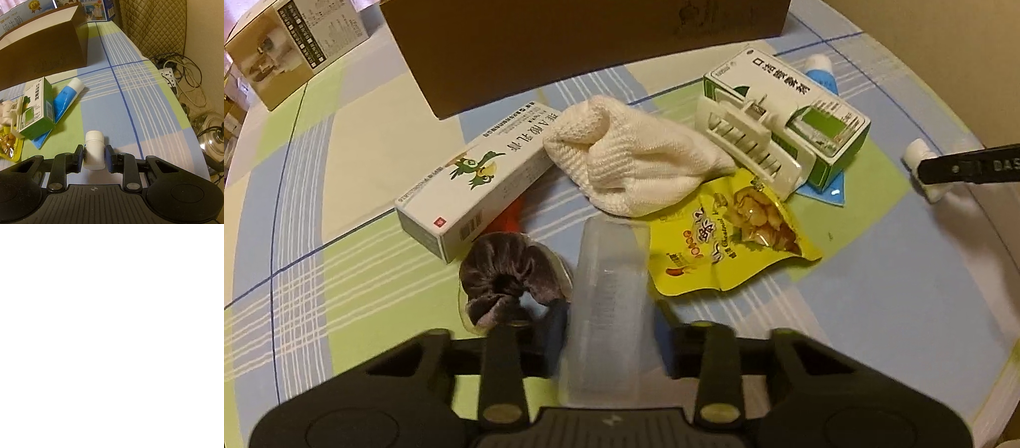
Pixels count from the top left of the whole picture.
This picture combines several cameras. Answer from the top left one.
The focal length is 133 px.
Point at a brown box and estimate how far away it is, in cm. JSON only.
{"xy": [37, 56], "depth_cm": 25.2}
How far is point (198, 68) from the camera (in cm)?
55.7
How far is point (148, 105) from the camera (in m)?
0.203
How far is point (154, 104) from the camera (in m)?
0.201
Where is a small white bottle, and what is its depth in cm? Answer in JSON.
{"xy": [94, 149], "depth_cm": 13.8}
